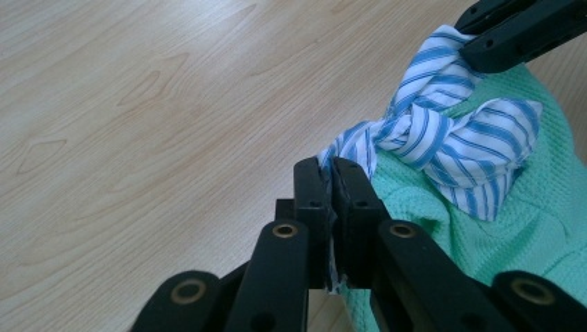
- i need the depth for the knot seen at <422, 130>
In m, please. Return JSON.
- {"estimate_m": 0.111}
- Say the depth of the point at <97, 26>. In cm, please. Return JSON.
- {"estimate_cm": 22.8}
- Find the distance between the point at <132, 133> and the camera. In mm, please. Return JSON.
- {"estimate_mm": 191}
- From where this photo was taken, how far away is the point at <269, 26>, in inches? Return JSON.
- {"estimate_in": 9.2}
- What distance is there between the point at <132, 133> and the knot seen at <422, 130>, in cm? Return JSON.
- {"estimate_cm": 17.1}
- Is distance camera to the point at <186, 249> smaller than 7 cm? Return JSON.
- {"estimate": false}
